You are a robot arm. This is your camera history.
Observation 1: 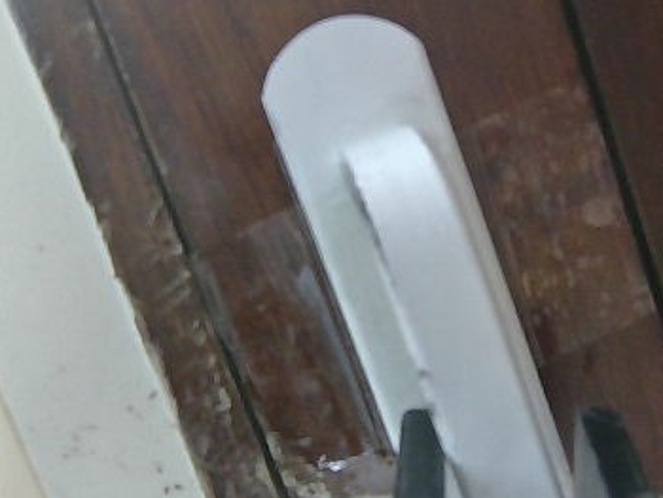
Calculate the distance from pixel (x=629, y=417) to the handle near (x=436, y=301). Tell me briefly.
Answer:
Close to 6.3 centimetres.
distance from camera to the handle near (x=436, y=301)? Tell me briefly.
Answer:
Maybe 12.8 centimetres.
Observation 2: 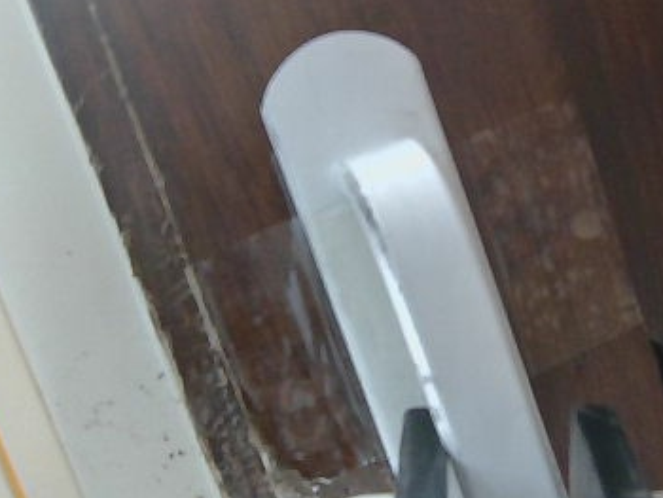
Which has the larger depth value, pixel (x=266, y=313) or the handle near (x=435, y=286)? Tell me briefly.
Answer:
My answer is pixel (x=266, y=313).
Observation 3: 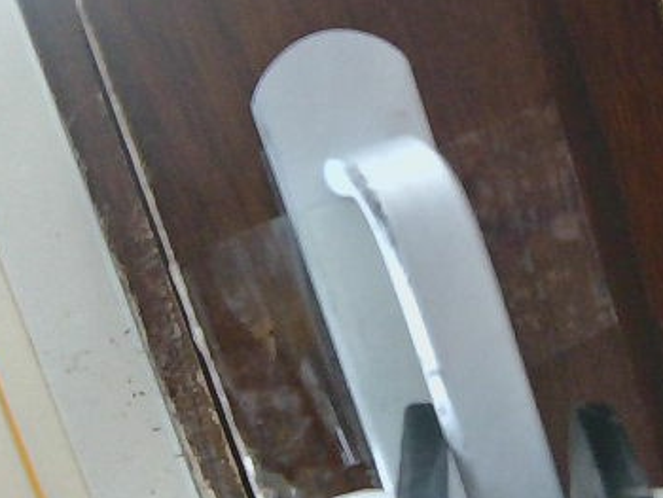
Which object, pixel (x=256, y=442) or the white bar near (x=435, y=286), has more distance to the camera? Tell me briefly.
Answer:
That would be pixel (x=256, y=442).
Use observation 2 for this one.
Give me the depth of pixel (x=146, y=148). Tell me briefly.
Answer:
Maybe 19.2 centimetres.
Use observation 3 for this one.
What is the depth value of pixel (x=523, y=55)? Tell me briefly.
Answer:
Maybe 16.2 centimetres.
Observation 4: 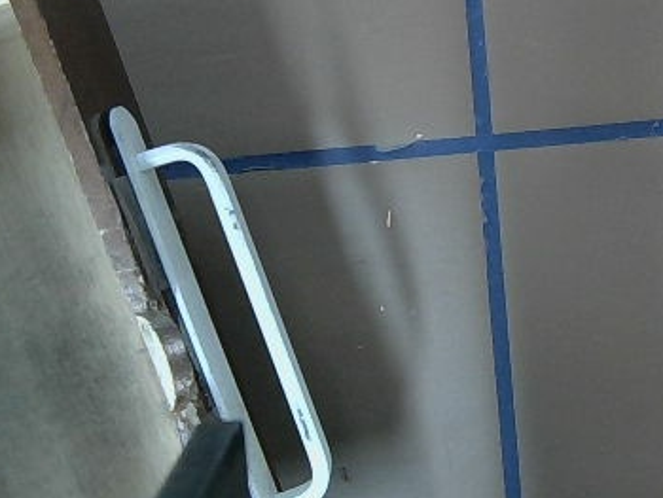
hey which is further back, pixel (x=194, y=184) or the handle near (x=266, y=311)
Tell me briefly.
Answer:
Pixel (x=194, y=184) is further away.
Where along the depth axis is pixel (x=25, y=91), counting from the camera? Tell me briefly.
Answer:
Estimated at 40.3 centimetres.
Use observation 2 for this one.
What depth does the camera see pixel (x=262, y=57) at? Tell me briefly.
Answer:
I'd say 19.2 centimetres.
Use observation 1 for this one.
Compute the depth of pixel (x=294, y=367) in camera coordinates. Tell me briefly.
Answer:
That's 16.3 centimetres.
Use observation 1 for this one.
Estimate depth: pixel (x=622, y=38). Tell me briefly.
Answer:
About 15.8 centimetres from the camera.
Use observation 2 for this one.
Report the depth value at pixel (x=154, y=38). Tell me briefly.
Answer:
The depth is 19.0 centimetres.
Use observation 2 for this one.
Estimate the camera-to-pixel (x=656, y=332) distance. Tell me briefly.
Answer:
Maybe 20.6 centimetres.
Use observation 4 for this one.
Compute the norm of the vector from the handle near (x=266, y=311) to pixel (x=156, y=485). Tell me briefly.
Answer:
Looks like 11.0 centimetres.
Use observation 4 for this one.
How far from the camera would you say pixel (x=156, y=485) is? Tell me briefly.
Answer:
42.2 centimetres.
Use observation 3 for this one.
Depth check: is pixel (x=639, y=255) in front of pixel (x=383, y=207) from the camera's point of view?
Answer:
no
